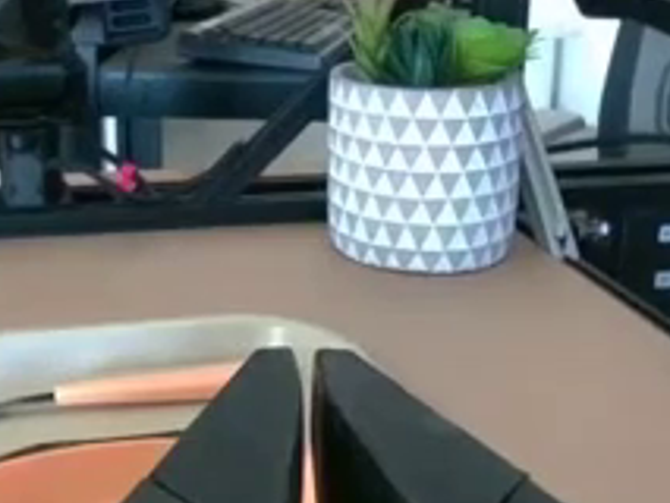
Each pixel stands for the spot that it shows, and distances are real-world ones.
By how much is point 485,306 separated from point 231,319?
0.614 ft

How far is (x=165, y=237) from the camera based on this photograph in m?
0.712

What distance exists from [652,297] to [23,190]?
518 millimetres

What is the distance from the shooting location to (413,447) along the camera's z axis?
8.2cm

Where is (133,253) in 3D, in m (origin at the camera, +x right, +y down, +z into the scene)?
(-0.138, 0.001, 0.682)

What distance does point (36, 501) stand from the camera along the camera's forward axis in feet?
1.130

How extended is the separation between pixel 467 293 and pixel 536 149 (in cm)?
15.1

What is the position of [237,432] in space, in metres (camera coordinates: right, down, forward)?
(-0.008, 0.015, 0.084)

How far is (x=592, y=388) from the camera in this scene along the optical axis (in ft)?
1.769

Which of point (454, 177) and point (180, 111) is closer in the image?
point (454, 177)

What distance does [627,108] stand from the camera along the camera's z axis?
1.798 metres

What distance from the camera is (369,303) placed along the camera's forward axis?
0.623 m

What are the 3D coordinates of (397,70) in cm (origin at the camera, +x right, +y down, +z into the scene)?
(3.9, -11.8, 66.8)

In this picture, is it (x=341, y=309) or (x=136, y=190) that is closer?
(x=341, y=309)

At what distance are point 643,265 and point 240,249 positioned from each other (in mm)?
358

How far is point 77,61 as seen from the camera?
71.5 cm

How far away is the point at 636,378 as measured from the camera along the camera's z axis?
55.0 centimetres

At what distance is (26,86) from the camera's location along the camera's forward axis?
0.694m

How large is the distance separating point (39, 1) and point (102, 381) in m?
0.315

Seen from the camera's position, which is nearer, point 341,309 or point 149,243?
point 341,309

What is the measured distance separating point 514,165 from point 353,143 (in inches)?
4.37
